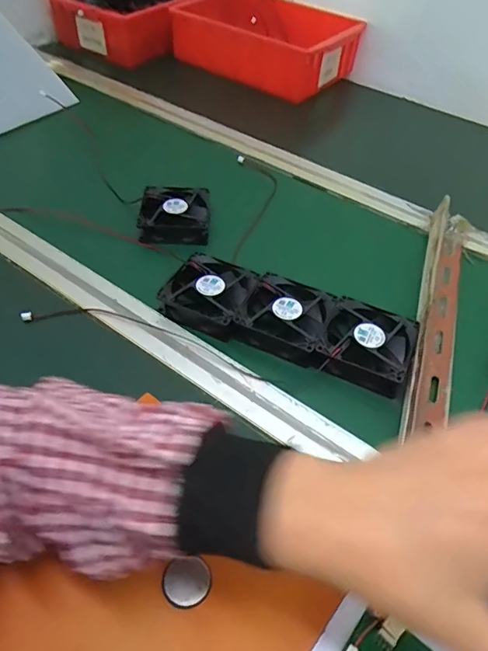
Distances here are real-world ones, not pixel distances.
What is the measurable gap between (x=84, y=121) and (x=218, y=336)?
59.4 centimetres

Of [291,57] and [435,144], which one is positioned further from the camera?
[435,144]

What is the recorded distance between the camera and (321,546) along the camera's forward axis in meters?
0.21

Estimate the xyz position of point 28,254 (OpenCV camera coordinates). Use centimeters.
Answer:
(-24.1, -7.9, 53.1)

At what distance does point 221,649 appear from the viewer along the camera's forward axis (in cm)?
27.7

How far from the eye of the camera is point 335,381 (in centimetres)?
45.5

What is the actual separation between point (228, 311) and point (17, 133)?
0.50 meters

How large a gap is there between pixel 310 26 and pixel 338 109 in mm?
182

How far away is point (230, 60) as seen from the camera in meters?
0.78

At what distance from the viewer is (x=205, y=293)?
465 mm

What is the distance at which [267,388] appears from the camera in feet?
1.38

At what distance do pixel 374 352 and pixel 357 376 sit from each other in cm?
2.7

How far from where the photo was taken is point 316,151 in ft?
2.82

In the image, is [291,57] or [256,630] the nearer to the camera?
[256,630]

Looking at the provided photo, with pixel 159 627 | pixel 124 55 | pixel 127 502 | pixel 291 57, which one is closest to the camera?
pixel 127 502

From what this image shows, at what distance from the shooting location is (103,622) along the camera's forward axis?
0.903 feet

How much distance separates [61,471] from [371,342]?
0.962 ft

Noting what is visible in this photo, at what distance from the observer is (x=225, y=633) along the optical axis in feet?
0.93

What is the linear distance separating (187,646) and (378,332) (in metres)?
0.29

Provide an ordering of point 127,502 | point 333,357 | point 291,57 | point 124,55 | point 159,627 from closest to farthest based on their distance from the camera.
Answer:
point 127,502, point 159,627, point 333,357, point 291,57, point 124,55

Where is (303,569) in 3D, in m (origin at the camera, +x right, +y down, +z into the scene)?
(0.026, 0.106, 0.207)

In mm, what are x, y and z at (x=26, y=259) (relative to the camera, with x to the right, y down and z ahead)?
(-244, -75, 535)

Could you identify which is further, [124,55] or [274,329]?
[124,55]
